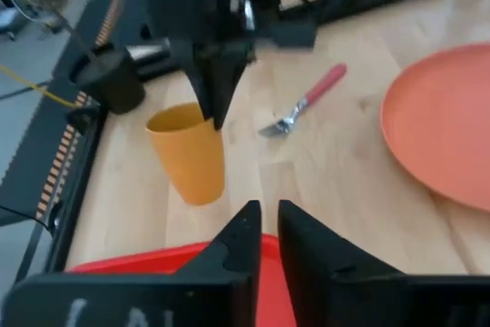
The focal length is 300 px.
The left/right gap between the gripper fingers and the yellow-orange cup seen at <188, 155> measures 2.5 in to the left.
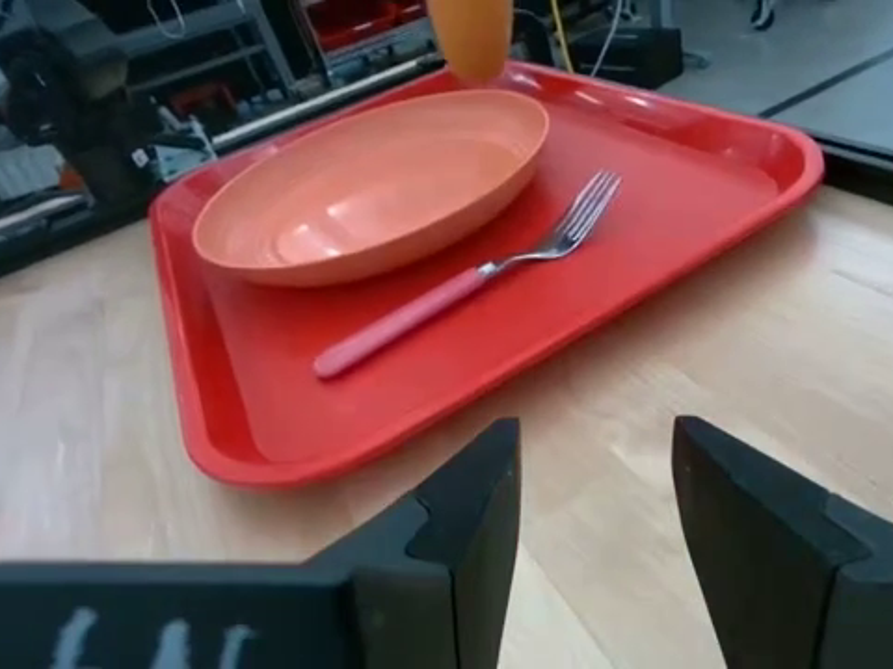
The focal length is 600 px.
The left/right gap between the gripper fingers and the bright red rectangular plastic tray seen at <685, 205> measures 3.0 in to the right.
